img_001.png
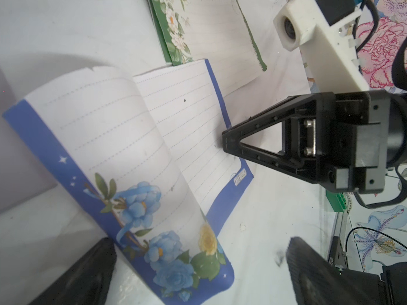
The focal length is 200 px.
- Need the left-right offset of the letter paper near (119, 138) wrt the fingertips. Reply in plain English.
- Probably 3.9cm left.
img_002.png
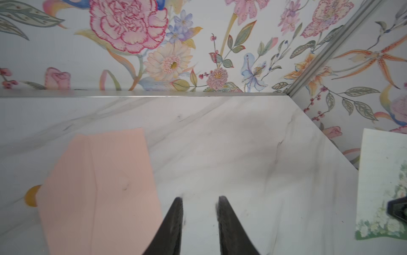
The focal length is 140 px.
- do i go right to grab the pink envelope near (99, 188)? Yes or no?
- no
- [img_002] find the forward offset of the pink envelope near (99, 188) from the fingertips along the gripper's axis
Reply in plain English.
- 11.0cm in the pointing direction.
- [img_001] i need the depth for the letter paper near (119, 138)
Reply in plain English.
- 9.1cm.
